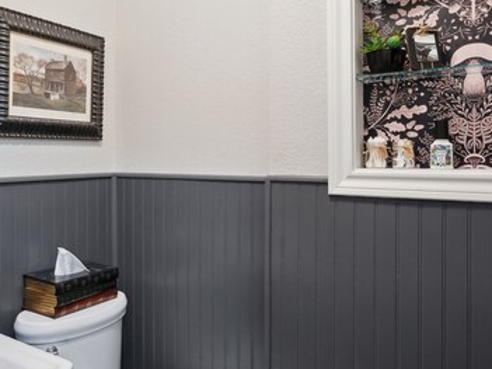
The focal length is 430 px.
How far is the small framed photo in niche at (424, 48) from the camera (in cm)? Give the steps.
Opposite edges: (424, 27), (424, 69)
True span ≈ 11.9 cm
Span in the image = 69 - 27 = 42 px
Distance = focal length · true span / span in the image = 430 · 11.9 / 42 = 121.8 cm
